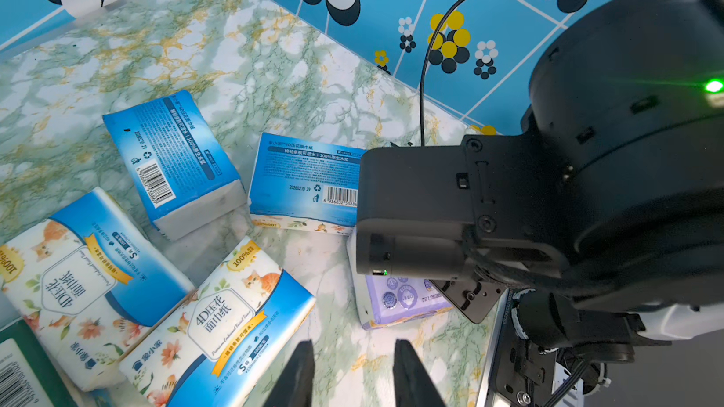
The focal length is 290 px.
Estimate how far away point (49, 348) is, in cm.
21.7
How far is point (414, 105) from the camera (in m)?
0.53
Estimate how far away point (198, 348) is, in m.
0.24
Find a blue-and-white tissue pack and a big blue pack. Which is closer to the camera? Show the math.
Blue-and-white tissue pack: pixel (182, 171), depth: about 30.3 cm
Big blue pack: pixel (194, 368), depth: about 23.4 cm
Comparison: 23.4 < 30.3
Closer to the camera: big blue pack
